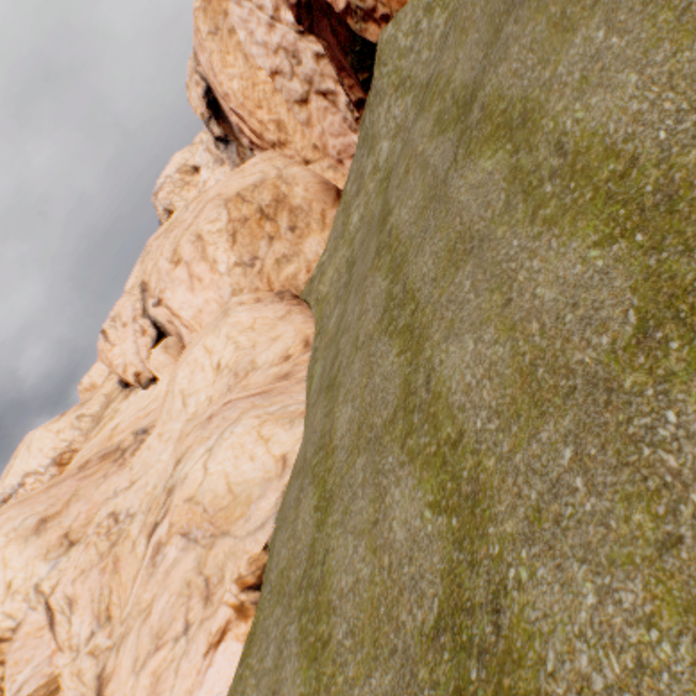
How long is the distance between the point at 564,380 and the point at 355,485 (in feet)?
14.1

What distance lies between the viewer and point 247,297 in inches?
1082

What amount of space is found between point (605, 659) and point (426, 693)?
2.06 meters

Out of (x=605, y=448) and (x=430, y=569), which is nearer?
(x=605, y=448)

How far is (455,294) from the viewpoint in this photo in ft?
23.5

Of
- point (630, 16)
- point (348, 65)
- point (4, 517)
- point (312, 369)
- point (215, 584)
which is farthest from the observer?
point (348, 65)

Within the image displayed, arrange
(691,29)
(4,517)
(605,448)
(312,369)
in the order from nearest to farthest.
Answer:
(605,448) < (691,29) < (312,369) < (4,517)

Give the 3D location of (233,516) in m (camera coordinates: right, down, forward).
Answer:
(-2.77, 4.13, 15.23)

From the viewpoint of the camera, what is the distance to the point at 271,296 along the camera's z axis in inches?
1086

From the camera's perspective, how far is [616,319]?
13.8ft

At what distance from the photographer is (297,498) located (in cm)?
1142

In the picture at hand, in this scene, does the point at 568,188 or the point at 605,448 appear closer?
the point at 605,448

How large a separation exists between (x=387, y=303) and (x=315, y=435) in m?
3.55

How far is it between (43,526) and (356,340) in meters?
25.4

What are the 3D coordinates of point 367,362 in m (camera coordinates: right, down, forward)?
(0.39, 0.21, 10.18)

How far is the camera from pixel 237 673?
10410 mm

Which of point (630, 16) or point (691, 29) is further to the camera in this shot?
point (630, 16)

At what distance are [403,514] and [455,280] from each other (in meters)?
2.94

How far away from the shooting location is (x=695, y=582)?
2.96 metres

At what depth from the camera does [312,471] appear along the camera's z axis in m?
11.1

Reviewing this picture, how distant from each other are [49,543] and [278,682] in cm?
2522

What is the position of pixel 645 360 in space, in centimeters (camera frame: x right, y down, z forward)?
(206, 8, 379)

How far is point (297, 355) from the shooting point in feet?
73.1
